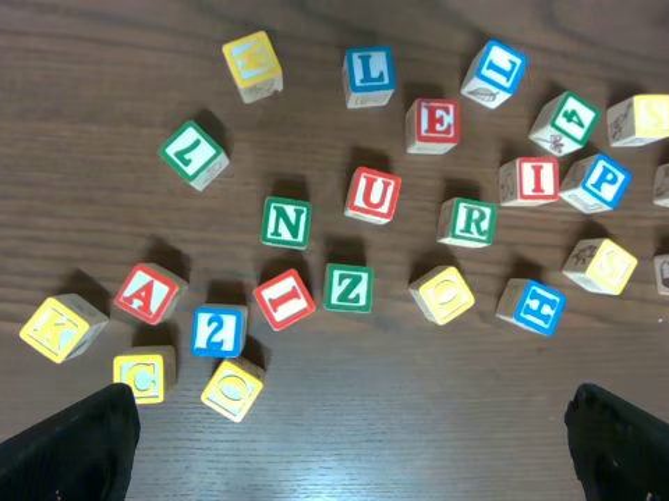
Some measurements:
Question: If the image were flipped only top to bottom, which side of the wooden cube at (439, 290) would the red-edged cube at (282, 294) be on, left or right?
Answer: Left

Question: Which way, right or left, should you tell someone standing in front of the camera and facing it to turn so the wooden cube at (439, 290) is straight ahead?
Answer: Left

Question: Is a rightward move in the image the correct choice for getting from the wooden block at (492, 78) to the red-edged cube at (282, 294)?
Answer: No

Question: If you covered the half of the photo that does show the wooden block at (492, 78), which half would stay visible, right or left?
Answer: Left

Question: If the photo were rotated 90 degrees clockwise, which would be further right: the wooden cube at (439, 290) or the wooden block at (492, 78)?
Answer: The wooden block

